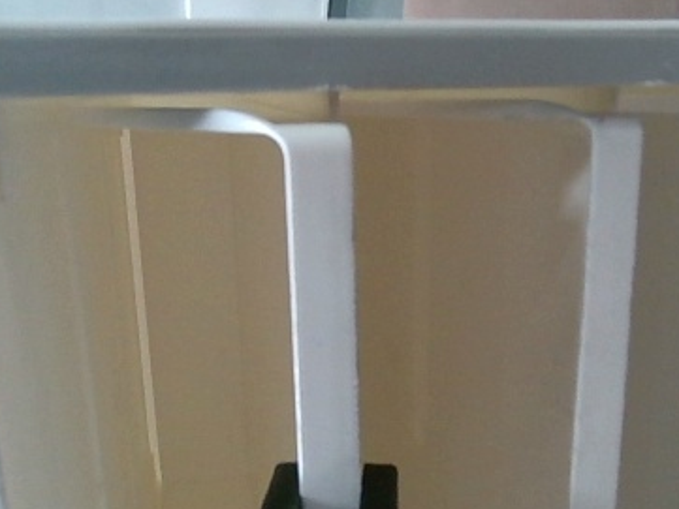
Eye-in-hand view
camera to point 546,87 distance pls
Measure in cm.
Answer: 14.1 cm
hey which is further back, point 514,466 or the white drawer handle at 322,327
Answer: point 514,466
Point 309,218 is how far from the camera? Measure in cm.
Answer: 13.1 cm
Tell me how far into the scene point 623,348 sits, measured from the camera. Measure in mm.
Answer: 162 mm
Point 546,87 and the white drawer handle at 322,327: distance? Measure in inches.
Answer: 2.5 in
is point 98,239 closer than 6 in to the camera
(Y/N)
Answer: N
